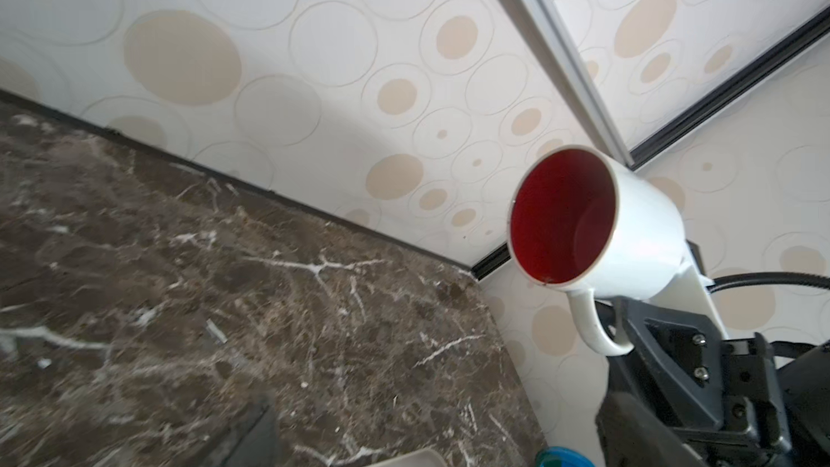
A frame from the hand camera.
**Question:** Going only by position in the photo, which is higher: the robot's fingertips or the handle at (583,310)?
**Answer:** In the photo, the handle at (583,310) appears higher than the robot's fingertips.

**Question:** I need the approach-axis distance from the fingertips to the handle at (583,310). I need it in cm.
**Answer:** 10.3 centimetres.

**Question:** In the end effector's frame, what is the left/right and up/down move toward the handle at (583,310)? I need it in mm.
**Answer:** Move the gripper 84 millimetres to the right and 59 millimetres down.

